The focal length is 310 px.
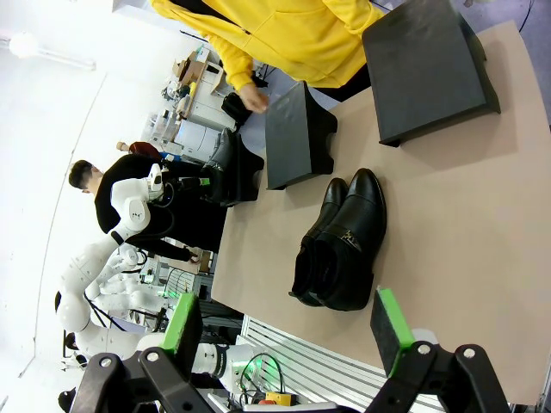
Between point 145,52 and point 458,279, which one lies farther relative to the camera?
point 145,52

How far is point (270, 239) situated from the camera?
0.916 metres

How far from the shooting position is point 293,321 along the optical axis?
704 millimetres

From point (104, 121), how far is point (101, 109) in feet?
0.816

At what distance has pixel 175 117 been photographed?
4.787 m

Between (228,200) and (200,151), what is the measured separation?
3830 millimetres

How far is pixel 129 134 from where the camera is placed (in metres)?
5.282

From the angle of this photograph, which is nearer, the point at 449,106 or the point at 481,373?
the point at 481,373

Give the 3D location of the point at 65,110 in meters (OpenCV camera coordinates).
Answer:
(-3.830, -1.852, 4.557)

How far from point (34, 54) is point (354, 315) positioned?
6.264 meters

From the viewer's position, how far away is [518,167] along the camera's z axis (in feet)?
1.092

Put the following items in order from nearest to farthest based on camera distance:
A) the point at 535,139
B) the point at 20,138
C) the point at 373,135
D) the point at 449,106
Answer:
the point at 535,139 < the point at 449,106 < the point at 373,135 < the point at 20,138

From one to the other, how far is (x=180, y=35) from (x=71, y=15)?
1737 millimetres

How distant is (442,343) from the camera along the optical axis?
14.75 inches

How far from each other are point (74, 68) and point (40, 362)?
5361mm

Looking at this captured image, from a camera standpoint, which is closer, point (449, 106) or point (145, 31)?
point (449, 106)

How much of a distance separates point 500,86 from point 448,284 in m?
0.320

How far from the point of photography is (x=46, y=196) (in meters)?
4.459

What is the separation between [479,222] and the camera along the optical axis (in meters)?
0.374

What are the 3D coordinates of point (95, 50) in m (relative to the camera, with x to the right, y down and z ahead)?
(-2.982, -2.681, 4.058)

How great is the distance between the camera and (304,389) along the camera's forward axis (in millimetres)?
794

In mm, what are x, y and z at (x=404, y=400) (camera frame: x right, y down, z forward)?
(37, 54, 73)

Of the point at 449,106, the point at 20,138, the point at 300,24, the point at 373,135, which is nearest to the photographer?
the point at 449,106
